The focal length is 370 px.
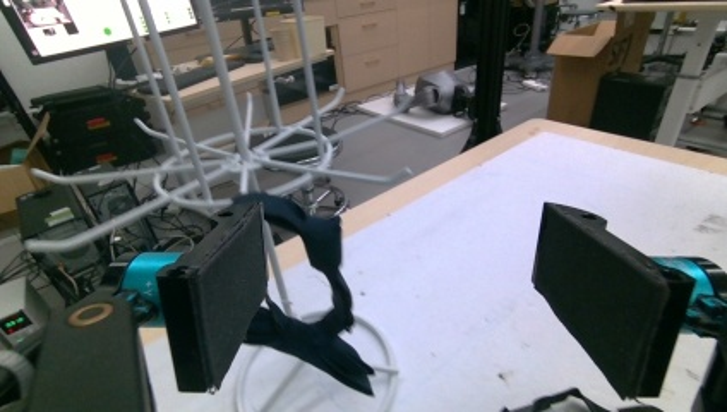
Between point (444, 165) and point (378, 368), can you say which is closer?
point (378, 368)

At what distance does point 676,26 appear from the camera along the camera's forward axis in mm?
4283

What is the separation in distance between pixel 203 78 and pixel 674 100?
219.7 centimetres

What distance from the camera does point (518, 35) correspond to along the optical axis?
3975mm

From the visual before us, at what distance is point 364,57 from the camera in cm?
318.7

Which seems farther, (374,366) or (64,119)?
(64,119)

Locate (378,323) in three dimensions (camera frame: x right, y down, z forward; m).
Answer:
(0.016, 0.116, 0.361)

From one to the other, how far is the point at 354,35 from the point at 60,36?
220.8 cm

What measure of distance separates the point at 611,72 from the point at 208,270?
2668mm

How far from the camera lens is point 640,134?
1997mm

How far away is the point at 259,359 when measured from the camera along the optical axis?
1.098 ft

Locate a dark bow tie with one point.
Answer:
(328, 241)

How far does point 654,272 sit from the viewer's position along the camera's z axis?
0.064m

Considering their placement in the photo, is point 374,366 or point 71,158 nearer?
point 374,366

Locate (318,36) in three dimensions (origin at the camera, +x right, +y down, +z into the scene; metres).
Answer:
(-0.194, -0.738, 1.630)

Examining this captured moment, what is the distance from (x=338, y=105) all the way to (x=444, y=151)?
4.227ft

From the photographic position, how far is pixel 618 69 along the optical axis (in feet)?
7.291

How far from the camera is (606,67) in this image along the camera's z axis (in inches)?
83.90
